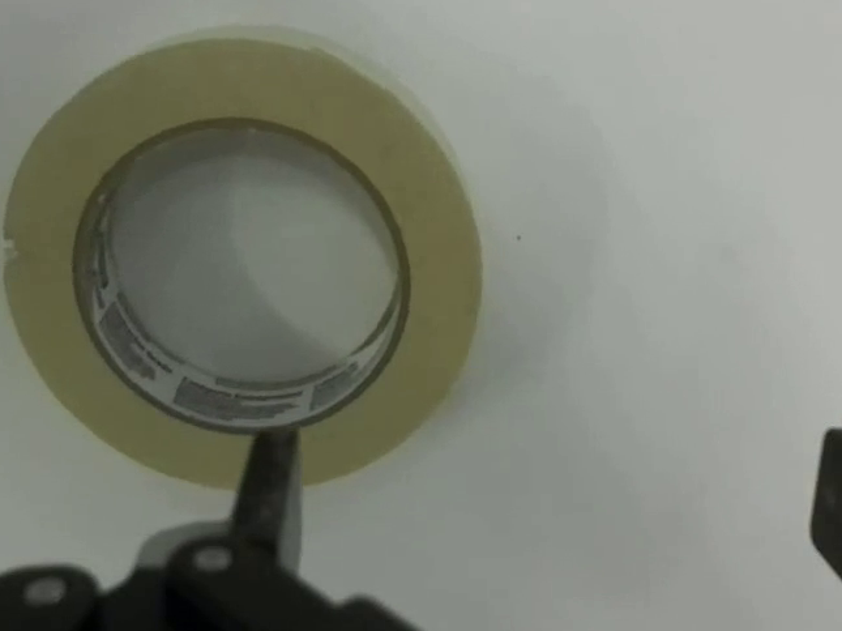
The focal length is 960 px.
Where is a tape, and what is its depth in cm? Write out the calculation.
Position in the image: (175, 413)
Opposite edges: (7, 261), (479, 261)
Span in pixels = 479 - 7 = 472 px
Physical span: about 11.3 cm
Distance = focal length * physical span / span in pixels = 960 * 11.3 / 472 = 23.0 cm
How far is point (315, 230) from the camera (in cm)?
25.0
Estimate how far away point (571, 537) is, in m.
0.288
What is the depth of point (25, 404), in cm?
27.3
